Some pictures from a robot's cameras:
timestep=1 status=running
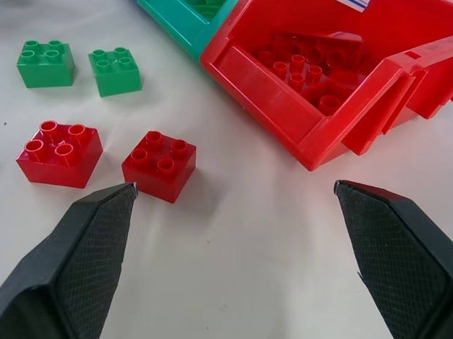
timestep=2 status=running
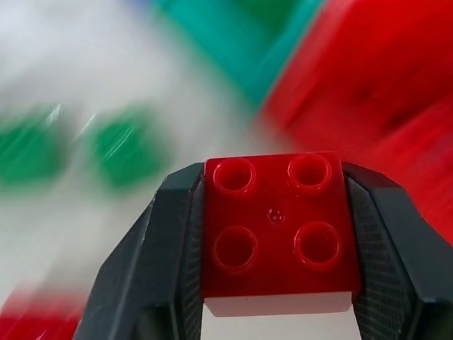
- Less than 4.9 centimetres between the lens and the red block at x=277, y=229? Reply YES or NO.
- NO
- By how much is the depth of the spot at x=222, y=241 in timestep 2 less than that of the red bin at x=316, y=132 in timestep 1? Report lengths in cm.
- 8.2 centimetres
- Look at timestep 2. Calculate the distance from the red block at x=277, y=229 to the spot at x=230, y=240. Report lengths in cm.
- 1.0 centimetres
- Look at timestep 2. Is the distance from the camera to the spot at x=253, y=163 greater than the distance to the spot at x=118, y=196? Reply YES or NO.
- NO
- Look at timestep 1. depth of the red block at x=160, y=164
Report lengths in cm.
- 15.3 centimetres
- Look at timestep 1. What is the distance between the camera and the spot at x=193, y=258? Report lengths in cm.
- 15.2 centimetres
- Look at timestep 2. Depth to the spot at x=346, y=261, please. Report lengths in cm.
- 7.7 centimetres
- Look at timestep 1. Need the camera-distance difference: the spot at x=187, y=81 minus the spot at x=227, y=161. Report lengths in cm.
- 4.7 centimetres
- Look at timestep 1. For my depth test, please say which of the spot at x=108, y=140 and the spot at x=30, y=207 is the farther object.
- The spot at x=108, y=140
